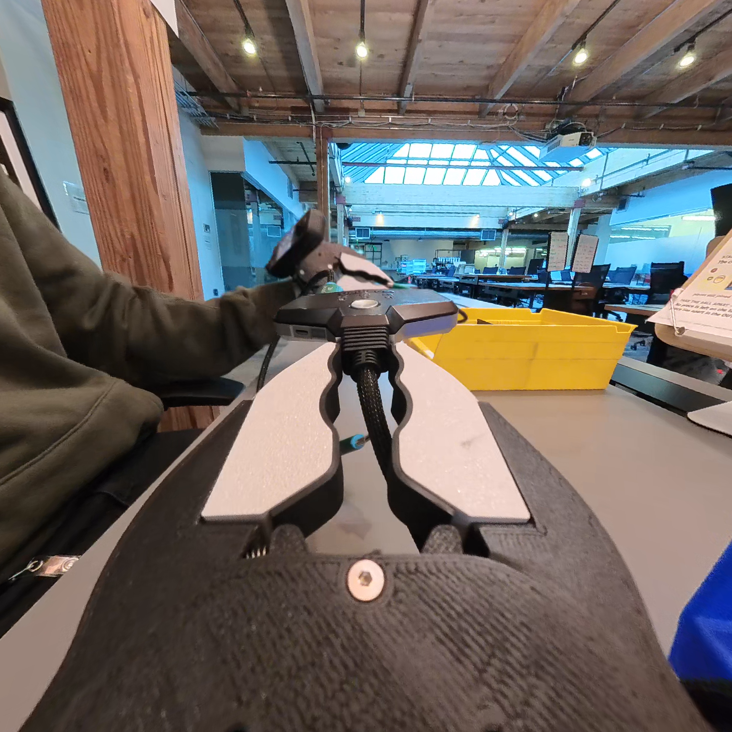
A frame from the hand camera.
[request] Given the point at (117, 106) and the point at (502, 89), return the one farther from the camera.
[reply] the point at (502, 89)
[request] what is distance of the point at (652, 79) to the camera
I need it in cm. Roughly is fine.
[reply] 411 cm
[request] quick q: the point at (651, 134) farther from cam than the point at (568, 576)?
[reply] yep
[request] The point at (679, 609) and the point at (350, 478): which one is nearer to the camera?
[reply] the point at (679, 609)
